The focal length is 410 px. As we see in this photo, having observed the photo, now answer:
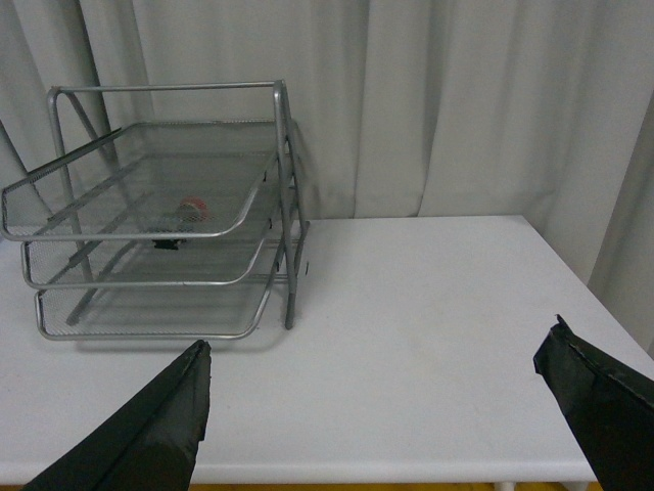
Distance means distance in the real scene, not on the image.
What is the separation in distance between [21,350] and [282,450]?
1.139 feet

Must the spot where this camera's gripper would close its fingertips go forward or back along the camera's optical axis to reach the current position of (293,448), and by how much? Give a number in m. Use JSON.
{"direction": "forward", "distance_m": 0.257}

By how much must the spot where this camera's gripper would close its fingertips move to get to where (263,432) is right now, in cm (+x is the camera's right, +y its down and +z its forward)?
(-6.7, 14.5, 27.2)

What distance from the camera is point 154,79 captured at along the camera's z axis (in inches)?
23.44

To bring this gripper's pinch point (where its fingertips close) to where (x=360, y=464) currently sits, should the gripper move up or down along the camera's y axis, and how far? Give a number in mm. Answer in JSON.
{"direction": "down", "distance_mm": 160}

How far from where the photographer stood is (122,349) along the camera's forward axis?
47.0 centimetres

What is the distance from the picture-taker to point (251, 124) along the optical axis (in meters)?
0.613

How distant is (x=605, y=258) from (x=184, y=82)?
741 mm

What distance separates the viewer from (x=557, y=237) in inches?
26.67

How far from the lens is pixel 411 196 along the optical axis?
68.8 cm

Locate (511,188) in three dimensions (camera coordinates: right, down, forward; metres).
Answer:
(0.307, -0.103, 0.676)

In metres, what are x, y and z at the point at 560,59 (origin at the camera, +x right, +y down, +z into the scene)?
(0.332, -0.272, 0.574)

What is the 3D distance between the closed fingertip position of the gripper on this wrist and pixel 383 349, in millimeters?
371

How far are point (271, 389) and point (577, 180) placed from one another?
555 mm

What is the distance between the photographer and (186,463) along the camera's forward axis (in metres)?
0.086

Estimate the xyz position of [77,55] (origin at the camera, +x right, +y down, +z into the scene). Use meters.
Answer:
(-0.363, -0.283, 0.585)

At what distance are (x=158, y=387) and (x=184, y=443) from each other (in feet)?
0.046

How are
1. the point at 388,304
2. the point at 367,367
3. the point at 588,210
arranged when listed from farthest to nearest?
the point at 588,210
the point at 388,304
the point at 367,367

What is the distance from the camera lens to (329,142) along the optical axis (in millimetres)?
636

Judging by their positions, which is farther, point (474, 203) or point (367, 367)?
point (474, 203)

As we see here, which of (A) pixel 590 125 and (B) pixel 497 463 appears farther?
(A) pixel 590 125

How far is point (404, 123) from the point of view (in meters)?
0.615

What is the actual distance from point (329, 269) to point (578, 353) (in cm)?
50.9

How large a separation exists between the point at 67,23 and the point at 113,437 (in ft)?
2.252

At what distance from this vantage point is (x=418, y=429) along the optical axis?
36.9 cm

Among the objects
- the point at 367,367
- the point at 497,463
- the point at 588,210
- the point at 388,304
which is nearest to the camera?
the point at 497,463

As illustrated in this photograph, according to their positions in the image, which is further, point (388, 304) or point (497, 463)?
point (388, 304)
